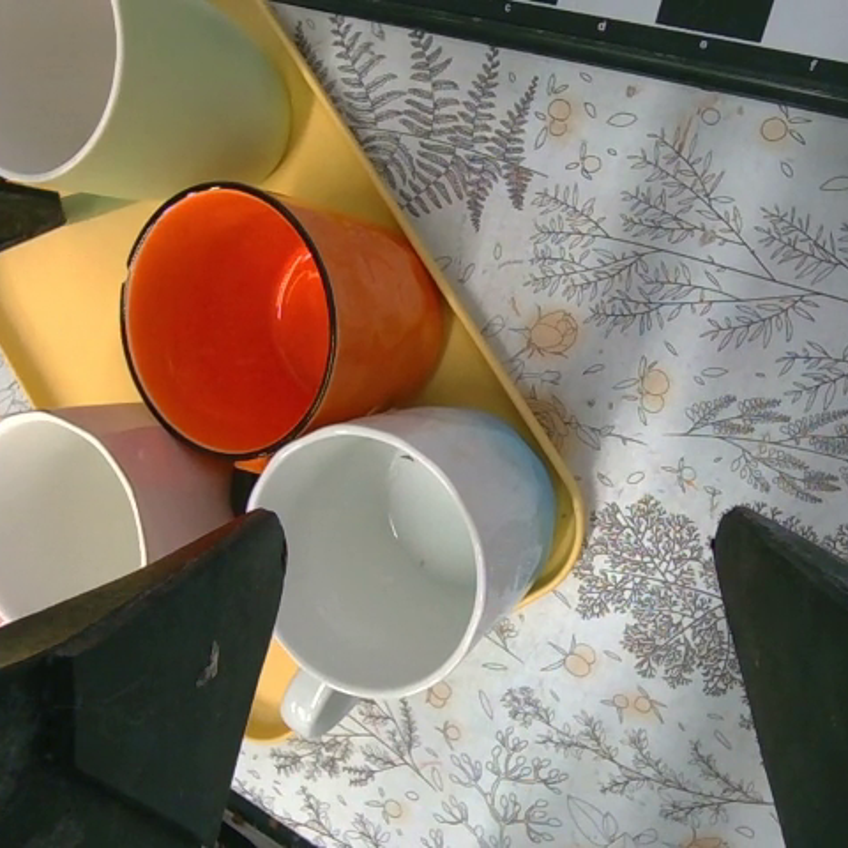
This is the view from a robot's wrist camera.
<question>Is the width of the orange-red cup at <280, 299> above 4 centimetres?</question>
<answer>Yes</answer>
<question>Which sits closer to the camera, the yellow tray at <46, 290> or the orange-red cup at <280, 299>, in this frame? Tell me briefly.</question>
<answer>The nearer one is the orange-red cup.</answer>
